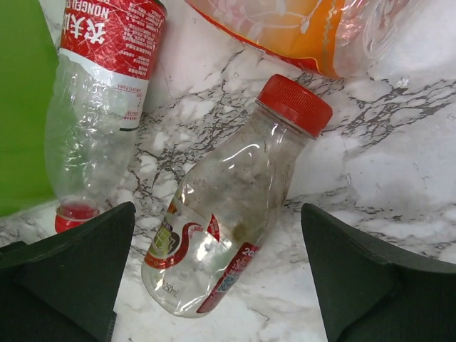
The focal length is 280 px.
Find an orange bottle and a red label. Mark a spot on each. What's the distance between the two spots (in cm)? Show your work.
Orange bottle: pixel (313, 28), depth: about 10.8 cm
Red label: pixel (110, 39), depth: about 16.5 cm
Offset in the image plane: about 10.6 cm
Depth offset = 16.5 - 10.8 = 5.7 cm
Distance = sqrt(offset in the image plane^2 + depth offset^2) = sqrt(10.6^2 + 5.7^2) = 12.0 cm
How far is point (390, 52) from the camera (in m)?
0.149
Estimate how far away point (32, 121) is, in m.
0.217
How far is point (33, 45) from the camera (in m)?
0.236
